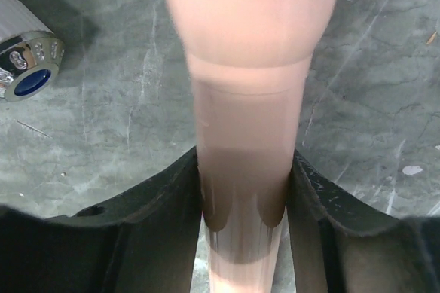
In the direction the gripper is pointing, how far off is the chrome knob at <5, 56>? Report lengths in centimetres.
0.6 centimetres
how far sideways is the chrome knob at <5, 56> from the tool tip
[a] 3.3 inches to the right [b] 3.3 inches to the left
[b]
